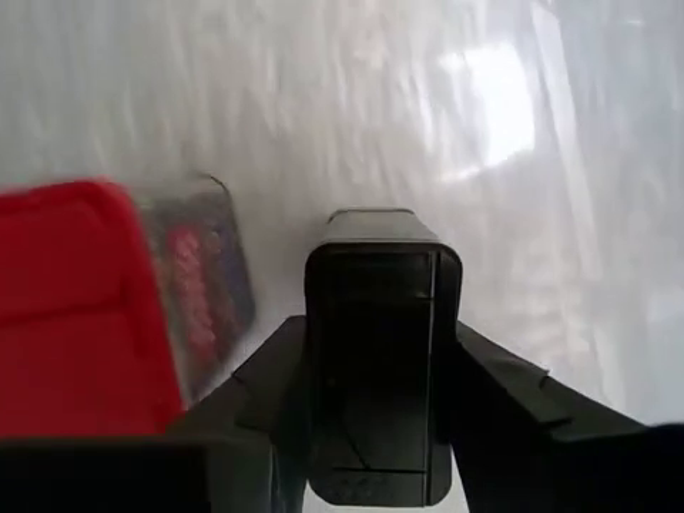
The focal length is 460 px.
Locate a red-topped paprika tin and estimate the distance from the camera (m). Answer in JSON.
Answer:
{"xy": [47, 305], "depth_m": 0.089}

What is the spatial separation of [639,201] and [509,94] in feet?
0.199

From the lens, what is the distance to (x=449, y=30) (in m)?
0.156

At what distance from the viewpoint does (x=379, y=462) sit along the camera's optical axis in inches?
3.61

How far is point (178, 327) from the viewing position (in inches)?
3.96

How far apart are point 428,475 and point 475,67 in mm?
130

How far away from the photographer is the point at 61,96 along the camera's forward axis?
162 mm

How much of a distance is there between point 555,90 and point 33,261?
16.2 centimetres

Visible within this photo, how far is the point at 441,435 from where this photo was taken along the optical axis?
0.091 m

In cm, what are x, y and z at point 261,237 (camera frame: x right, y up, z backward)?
(-3.0, 0.7, -17.1)

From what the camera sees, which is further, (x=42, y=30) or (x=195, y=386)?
(x=42, y=30)

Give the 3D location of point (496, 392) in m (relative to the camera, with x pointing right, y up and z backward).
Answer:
(0.024, -0.021, -0.073)

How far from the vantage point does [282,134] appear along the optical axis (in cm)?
16.3

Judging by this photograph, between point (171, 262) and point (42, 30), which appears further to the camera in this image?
point (42, 30)

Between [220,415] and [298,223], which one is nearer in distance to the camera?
[220,415]

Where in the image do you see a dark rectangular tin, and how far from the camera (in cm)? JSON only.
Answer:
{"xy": [375, 358], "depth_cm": 8.8}

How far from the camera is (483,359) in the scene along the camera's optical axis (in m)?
0.082

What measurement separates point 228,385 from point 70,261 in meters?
0.043

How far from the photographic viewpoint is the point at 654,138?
0.532 ft
